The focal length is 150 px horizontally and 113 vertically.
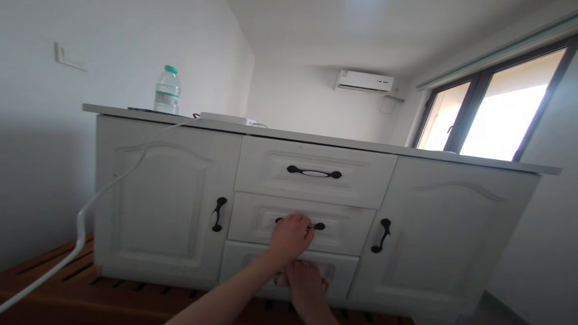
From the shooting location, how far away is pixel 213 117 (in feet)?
1.403

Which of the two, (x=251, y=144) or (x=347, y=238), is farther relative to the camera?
(x=347, y=238)

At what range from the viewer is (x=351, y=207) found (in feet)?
1.353

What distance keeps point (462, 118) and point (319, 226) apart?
2.350m

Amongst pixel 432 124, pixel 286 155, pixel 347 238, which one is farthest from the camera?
pixel 432 124

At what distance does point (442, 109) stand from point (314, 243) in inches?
116.35

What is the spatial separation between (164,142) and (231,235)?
394mm

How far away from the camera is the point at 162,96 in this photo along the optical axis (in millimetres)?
506

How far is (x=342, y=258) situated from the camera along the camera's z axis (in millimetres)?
452

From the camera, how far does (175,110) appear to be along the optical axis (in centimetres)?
54.1

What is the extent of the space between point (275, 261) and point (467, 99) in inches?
102.15

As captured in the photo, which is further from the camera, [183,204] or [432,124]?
[432,124]

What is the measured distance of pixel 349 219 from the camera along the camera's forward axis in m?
0.421

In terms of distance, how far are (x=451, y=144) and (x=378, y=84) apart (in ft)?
4.943

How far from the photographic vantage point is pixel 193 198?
1.492 feet

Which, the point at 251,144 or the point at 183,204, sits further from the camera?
the point at 183,204

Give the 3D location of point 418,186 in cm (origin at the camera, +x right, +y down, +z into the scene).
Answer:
(35.1, 8.7, 38.6)

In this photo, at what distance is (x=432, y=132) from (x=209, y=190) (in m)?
3.028

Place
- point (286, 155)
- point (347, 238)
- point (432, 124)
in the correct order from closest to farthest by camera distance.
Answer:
point (286, 155) → point (347, 238) → point (432, 124)

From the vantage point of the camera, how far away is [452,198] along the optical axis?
1.265 feet

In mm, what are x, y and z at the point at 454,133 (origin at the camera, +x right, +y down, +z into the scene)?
(1965, -456, 1616)

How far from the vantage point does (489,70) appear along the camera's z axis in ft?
4.087

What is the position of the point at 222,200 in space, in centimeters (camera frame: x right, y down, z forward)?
(-18.4, 13.9, 44.3)
